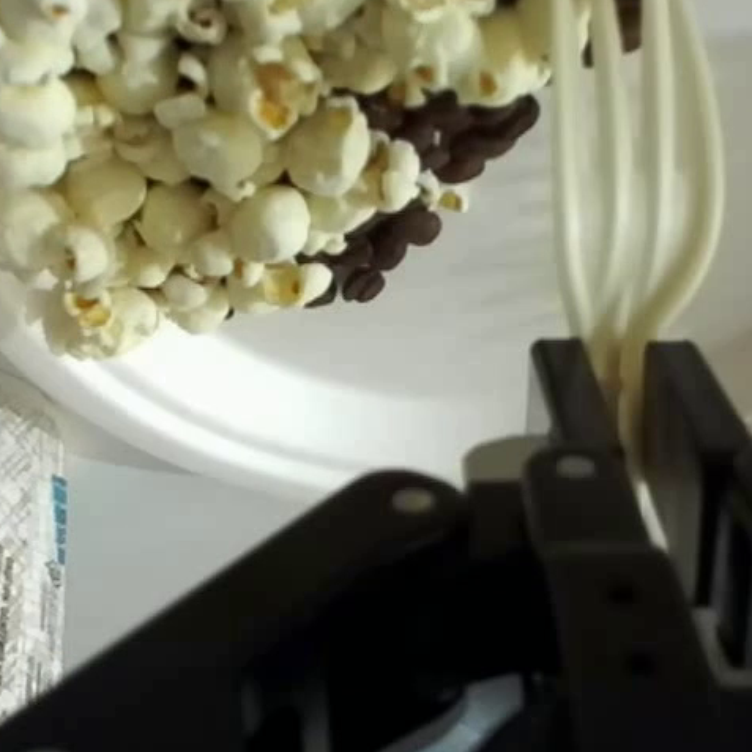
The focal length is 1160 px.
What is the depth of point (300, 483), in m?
0.277
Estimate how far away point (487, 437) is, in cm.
29.2
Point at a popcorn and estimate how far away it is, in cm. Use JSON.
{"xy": [268, 226], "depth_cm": 19.3}
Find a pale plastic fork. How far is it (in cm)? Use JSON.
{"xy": [639, 167], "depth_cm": 17.0}
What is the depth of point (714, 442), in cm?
13.7
